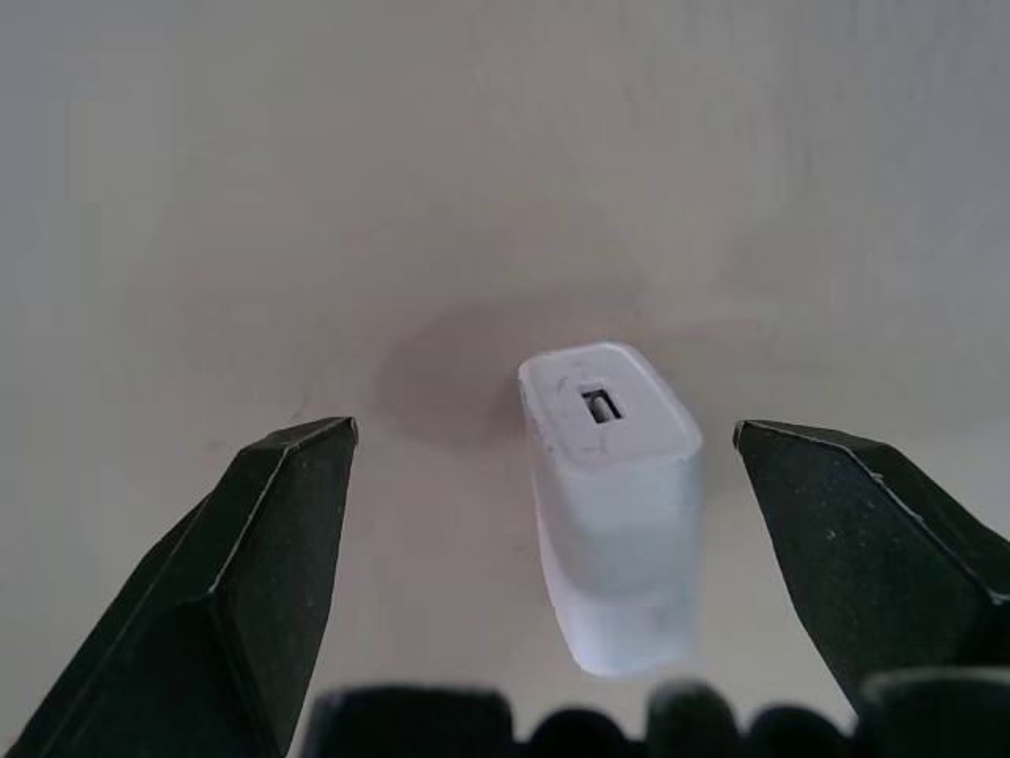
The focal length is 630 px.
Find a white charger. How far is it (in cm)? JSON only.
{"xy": [611, 438], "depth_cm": 8.8}
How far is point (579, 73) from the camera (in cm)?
10.1
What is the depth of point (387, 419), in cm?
12.3
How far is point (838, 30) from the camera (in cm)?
10.4
